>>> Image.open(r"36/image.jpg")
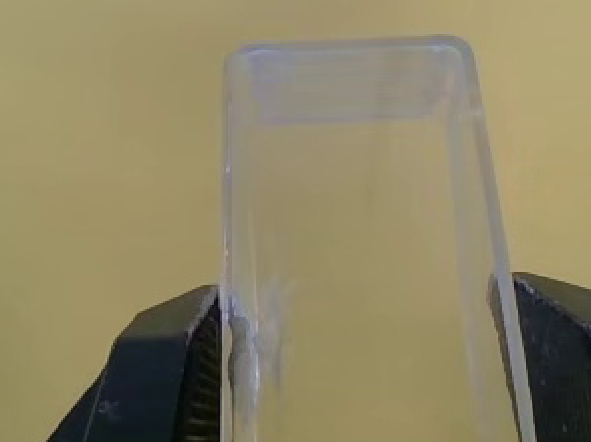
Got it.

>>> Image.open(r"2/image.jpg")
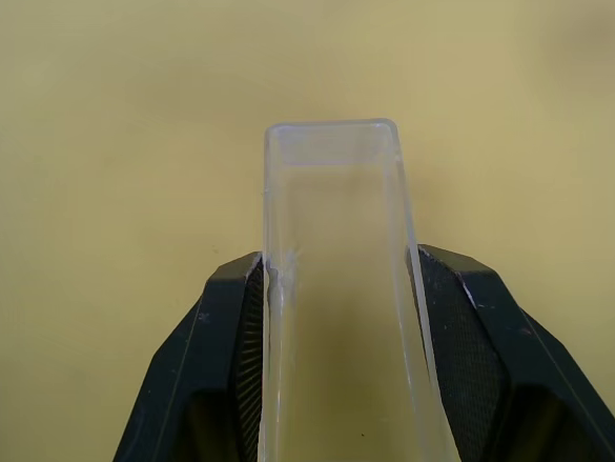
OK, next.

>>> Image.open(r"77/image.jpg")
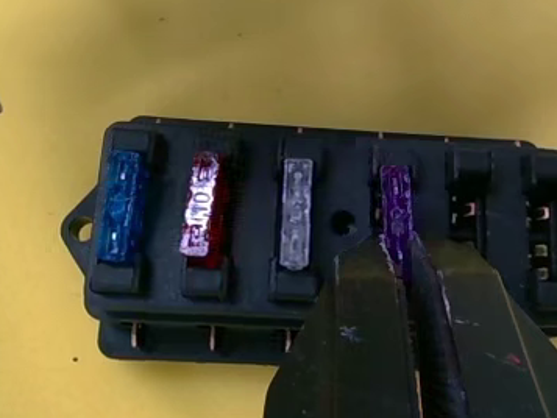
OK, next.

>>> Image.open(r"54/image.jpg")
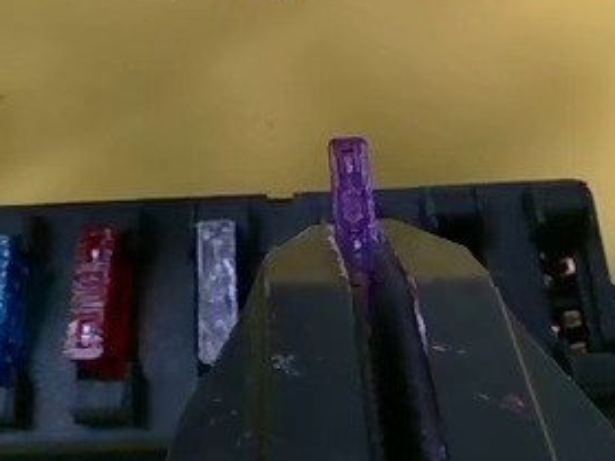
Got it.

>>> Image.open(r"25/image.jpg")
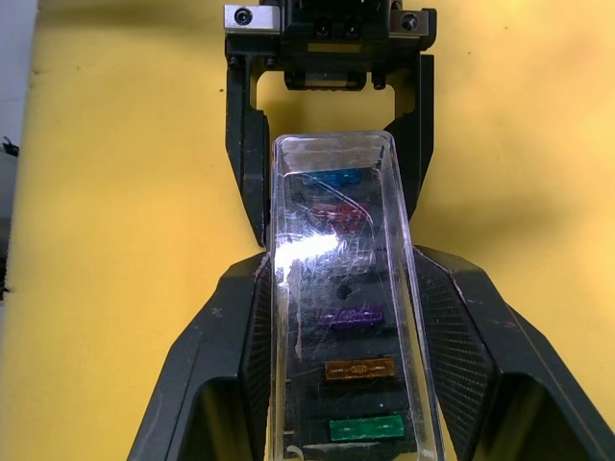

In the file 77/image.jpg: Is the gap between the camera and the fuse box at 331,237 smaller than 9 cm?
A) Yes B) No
B) No
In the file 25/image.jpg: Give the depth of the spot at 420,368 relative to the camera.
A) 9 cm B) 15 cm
A) 9 cm
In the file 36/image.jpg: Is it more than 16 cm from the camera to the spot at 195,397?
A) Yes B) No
B) No
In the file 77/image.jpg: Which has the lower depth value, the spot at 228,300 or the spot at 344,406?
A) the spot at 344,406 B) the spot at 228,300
A) the spot at 344,406
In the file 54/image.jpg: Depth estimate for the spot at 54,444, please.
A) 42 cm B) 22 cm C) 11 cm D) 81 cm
C) 11 cm
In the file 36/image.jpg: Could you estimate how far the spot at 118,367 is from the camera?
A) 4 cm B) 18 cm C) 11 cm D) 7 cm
D) 7 cm
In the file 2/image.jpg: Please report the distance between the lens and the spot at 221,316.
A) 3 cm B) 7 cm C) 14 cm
B) 7 cm
